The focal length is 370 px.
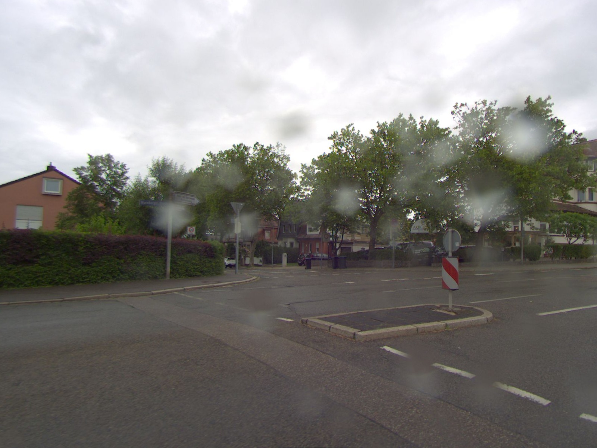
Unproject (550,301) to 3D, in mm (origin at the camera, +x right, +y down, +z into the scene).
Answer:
(5992, 1773, 8383)

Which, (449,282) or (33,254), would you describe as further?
(33,254)

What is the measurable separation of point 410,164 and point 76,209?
92.2ft

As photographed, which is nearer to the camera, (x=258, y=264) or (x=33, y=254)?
(x=33, y=254)

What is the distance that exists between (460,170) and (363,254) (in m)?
13.2

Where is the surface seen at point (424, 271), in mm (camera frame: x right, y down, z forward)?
(2434, 884, 6966)

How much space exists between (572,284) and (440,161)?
501 inches

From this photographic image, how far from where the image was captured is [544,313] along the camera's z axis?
704 cm

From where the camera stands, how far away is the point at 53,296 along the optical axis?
1261cm

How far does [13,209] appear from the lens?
35.6 m

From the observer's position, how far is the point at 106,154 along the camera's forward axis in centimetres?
3365

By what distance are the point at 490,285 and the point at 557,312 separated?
6.41ft

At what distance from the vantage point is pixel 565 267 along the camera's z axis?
2332 centimetres

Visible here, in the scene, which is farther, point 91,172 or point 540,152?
point 91,172

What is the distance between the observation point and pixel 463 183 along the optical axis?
2490cm

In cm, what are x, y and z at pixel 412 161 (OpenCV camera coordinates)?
(865, -456, 2724)

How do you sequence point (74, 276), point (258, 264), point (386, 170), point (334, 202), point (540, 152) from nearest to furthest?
point (74, 276)
point (540, 152)
point (386, 170)
point (334, 202)
point (258, 264)

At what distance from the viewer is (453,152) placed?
2343 centimetres

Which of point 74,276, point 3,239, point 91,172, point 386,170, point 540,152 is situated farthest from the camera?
point 91,172

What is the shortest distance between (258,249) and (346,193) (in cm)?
2740

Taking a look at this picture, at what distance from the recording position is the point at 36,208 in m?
36.4

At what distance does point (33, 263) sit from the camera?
12508mm

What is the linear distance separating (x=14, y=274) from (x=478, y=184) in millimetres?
24726
